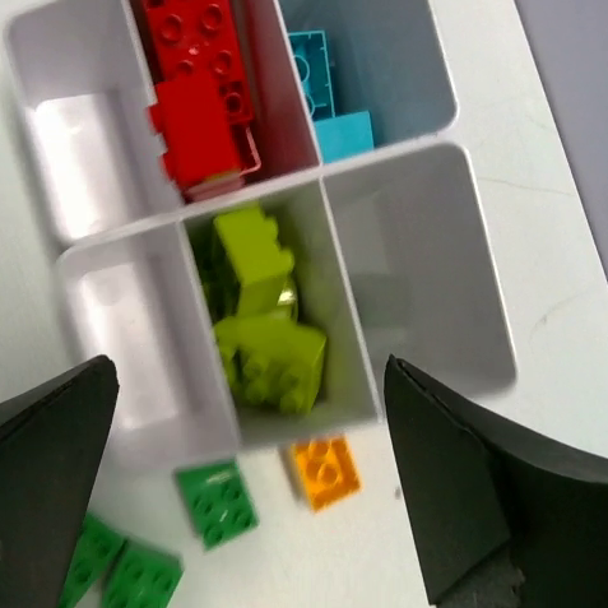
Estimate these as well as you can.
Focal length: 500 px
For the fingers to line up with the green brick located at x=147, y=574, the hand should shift 6 cm left.
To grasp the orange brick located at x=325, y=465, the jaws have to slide right.
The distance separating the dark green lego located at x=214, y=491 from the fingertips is 14 cm.
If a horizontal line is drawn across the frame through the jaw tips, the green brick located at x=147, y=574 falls below it.
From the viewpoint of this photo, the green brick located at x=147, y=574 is 25 cm away.
